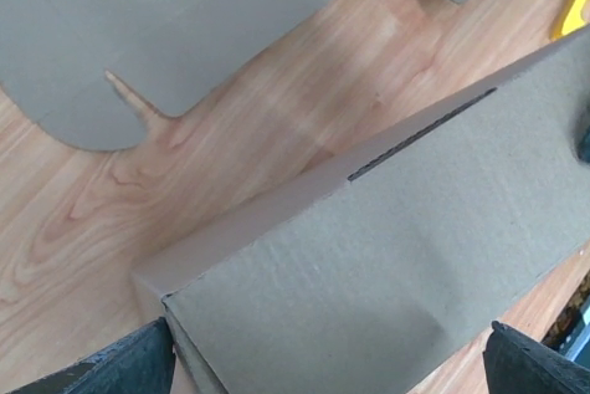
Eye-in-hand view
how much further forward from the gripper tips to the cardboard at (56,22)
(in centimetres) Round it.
27
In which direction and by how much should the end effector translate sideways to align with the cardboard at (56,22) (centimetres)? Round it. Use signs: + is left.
19
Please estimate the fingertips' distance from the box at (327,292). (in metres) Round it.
0.01
